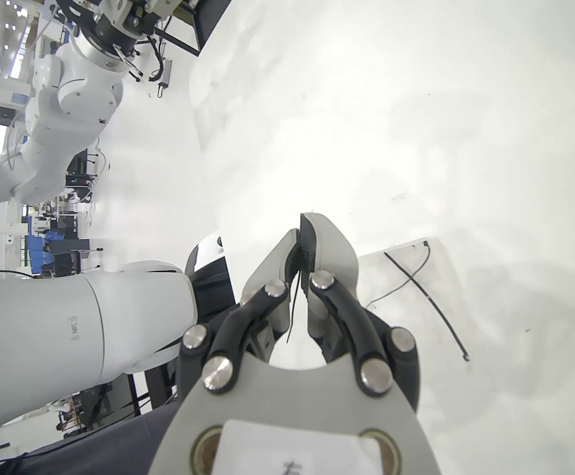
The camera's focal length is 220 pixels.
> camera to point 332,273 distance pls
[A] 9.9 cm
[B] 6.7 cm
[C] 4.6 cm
A
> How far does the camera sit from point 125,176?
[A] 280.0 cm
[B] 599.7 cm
A
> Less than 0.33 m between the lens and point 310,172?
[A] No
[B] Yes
B
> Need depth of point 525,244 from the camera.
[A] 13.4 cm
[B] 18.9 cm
A
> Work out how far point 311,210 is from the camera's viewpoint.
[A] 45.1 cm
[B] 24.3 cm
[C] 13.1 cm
B
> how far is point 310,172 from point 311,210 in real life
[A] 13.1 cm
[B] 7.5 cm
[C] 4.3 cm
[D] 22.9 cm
C
